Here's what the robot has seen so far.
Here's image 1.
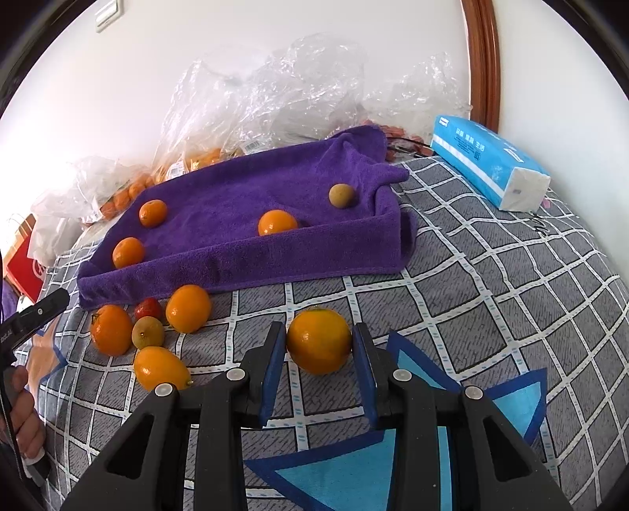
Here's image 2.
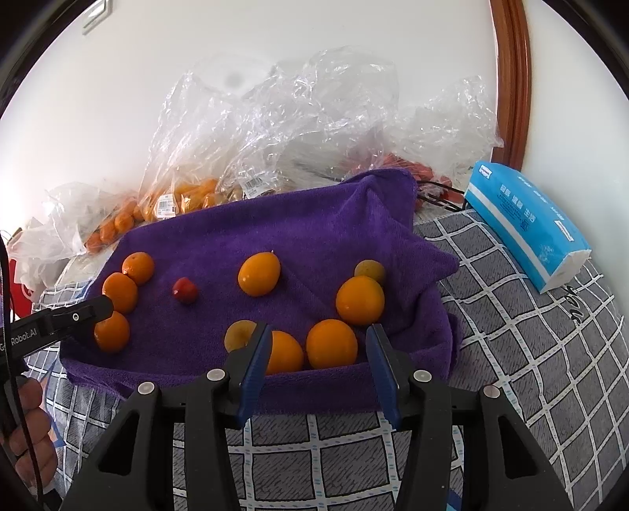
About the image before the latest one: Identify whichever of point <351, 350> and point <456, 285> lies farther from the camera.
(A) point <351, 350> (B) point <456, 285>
B
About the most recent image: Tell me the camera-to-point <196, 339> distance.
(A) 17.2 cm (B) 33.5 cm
A
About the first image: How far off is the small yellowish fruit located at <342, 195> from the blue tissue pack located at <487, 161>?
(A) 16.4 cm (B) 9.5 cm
A
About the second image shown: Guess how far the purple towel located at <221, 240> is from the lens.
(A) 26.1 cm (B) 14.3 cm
A
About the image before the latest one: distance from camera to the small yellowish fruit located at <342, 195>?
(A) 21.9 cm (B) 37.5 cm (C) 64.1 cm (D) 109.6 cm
A
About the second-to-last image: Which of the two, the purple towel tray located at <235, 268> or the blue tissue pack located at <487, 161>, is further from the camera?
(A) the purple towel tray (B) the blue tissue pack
B
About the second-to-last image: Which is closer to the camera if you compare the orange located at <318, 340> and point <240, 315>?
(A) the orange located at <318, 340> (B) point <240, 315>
A
